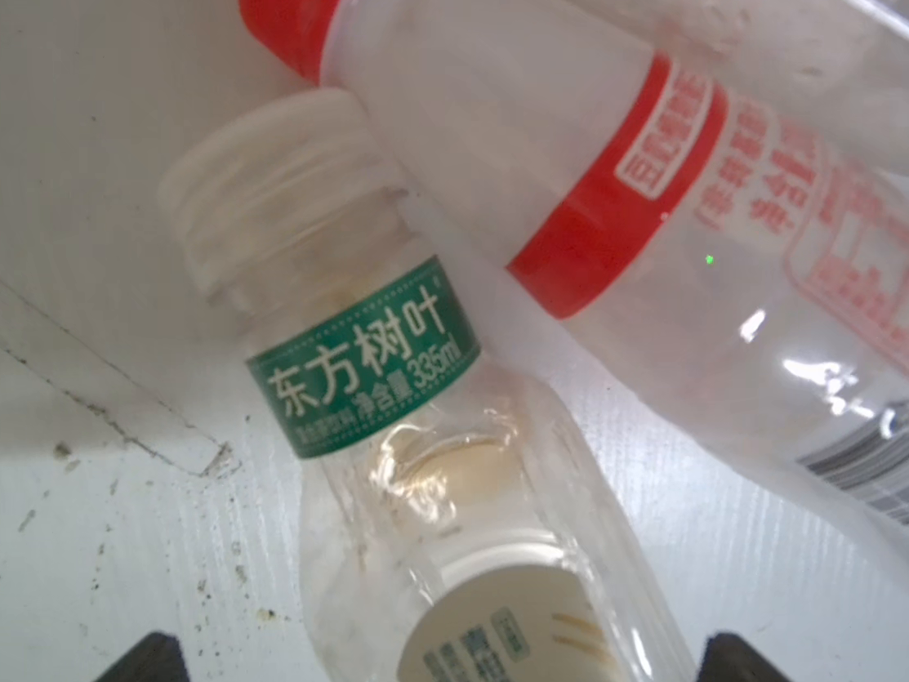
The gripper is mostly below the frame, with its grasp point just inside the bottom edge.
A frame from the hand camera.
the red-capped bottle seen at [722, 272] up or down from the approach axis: up
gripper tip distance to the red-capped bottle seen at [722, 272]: 7.8 cm
